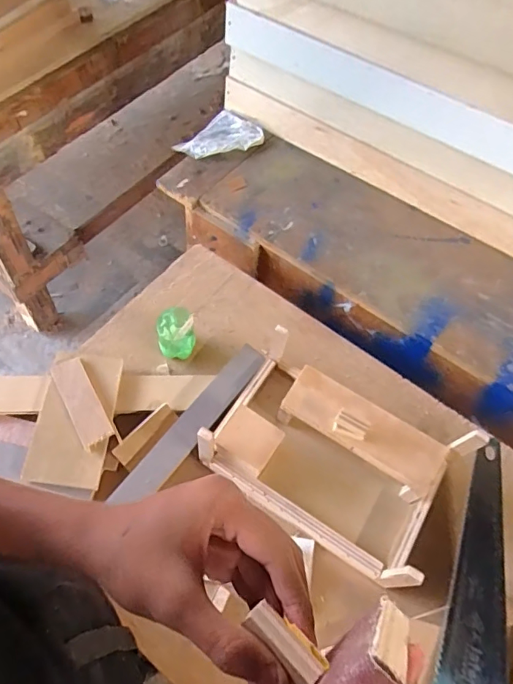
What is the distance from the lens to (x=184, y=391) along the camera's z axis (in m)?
0.718

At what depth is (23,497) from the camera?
0.947ft

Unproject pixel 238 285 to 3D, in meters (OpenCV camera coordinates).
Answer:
(-0.033, -0.096, 0.837)

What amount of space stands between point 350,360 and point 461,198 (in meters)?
0.358

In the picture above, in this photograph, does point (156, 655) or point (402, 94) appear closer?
point (156, 655)

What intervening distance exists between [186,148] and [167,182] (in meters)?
0.099

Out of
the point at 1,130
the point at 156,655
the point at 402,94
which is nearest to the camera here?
the point at 156,655

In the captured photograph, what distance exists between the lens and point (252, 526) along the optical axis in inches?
9.72

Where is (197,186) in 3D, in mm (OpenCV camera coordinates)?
(-114, -291, 917)

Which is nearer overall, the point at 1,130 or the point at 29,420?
the point at 29,420

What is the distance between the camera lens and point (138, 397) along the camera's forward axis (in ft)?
2.306

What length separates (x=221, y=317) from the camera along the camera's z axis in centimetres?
80.3

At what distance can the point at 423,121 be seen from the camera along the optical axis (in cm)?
83.3

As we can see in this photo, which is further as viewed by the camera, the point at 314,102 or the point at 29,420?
the point at 314,102

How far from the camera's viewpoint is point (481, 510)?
64.8cm

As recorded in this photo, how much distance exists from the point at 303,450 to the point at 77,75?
102.7cm

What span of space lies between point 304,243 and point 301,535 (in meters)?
0.488

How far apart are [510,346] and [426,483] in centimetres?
31.0

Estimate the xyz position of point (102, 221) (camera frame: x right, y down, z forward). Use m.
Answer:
(-0.504, -0.391, 1.563)

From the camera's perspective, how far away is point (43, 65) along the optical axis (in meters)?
1.100

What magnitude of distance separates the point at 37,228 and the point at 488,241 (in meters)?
1.254

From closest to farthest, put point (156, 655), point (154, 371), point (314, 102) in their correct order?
point (156, 655)
point (154, 371)
point (314, 102)

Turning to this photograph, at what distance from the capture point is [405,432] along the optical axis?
64.7 cm
